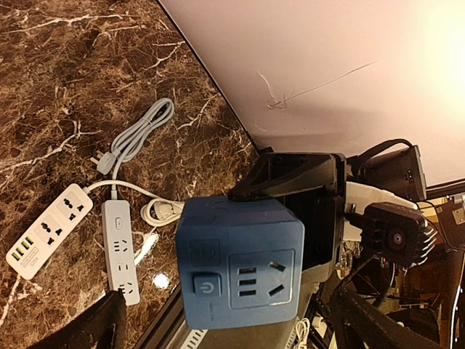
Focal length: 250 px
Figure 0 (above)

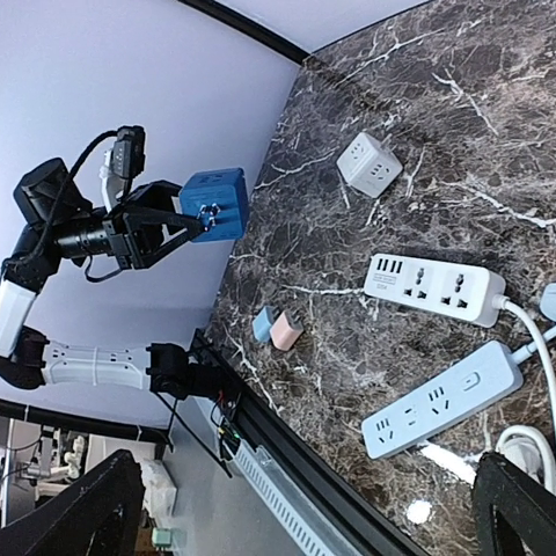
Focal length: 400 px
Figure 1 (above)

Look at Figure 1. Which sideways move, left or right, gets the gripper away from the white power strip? left
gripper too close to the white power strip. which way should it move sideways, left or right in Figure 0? right
